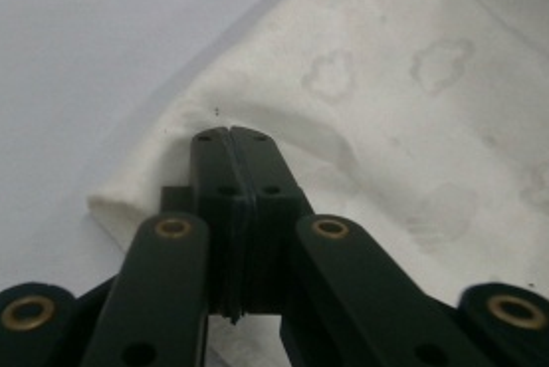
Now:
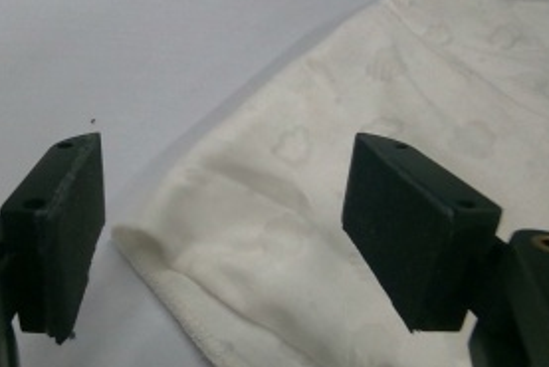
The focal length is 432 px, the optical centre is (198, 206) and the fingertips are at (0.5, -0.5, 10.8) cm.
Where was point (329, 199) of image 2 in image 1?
[381, 147]
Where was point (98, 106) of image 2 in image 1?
[71, 41]
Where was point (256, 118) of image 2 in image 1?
[279, 39]
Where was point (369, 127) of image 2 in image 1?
[427, 52]
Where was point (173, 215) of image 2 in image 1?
[166, 178]
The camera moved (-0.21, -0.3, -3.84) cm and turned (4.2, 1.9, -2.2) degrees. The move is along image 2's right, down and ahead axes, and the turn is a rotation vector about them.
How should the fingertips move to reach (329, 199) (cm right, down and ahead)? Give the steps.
Same point in image 1: (381, 147)
Lens distortion: small
With the camera's turn undone = (381, 147) rotated by (-4.2, -1.9, 2.2) degrees = (365, 186)
Shift in x = 365 - 329 = 36 px
Pixels from centre = 365 - 198 = 167 px
Depth = (focal length × move right - pixels from centre × move ahead) / shift = (432 × (-0.21) - 167 × (-3.84)) / 36 = (-90.72 - (-641.28)) / 36 = 550.56 / 36 = 15.3 cm
Right of the camera = (x - centre x) × depth / focal length = (329 - 198) × 15.3 / 432 = 4.6 cm
Down from the camera = (y - centre y) × depth / focal length = (199 - 206) × 15.3 / 432 = -0.2 cm
From the fingertips = (right, down, depth) - fingertips = (4.6, -0.2, 15.3) - (0.5, -0.5, 10.8) = (4.1, 0.3, 4.5) cm
Between the fingers? no
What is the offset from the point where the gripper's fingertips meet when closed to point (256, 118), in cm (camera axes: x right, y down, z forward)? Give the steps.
Same point in image 1: (279, 39)
Lens distortion: small
With the camera's turn undone = (279, 39) rotated by (-4.2, -1.9, 2.2) degrees = (268, 78)
Shift in y = 78 - 118 = -40 px
Pixels from centre = 78 - 206 = -128 px
Depth = (focal length × move down - pixels from centre × move ahead) / shift = (432 × (-0.3) - (-128) × (-3.84)) / (-40) = (-129.6 - 491.52) / (-40) = -621.12 / (-40) = 15.5 cm
Right of the camera = (x - centre x) × depth / focal length = (256 - 198) × 15.5 / 432 = 2.1 cm
Down from the camera = (y - centre y) × depth / focal length = (118 - 206) × 15.5 / 432 = -3.2 cm
From the fingertips = (right, down, depth) - fingertips = (2.1, -3.2, 15.5) - (0.5, -0.5, 10.8) = (1.6, -2.7, 4.7) cm
Between the fingers? no
